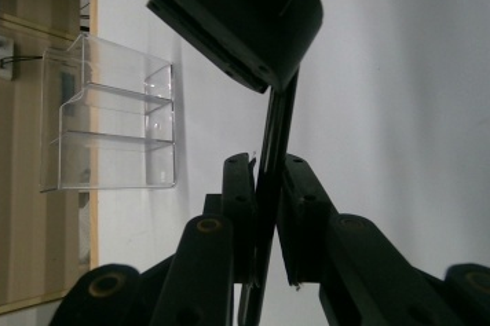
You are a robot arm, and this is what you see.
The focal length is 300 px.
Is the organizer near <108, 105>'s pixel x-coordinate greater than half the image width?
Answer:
no
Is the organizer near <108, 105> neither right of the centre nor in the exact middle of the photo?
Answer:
yes
